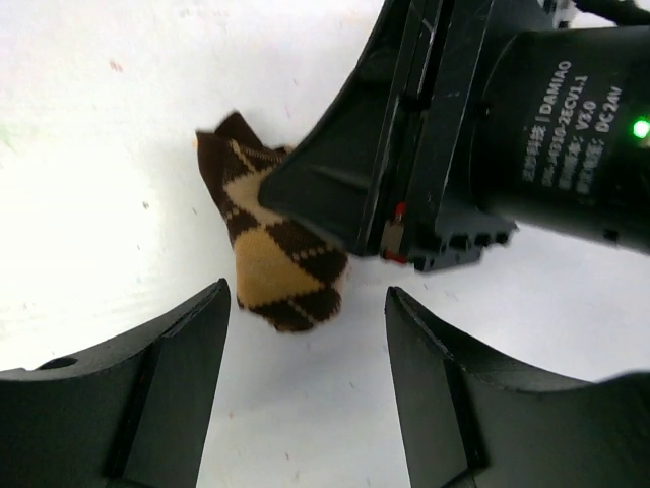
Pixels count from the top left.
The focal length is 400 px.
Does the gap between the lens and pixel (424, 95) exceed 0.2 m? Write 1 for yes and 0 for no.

0

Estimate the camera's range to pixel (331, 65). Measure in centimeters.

Around 24.7 cm.

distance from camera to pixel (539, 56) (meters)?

Maybe 0.100 m.

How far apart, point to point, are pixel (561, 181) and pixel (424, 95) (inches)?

Close to 1.7 in.

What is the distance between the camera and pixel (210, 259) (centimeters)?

It's roughly 22.3 cm from the lens.

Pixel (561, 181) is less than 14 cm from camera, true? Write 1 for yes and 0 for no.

1

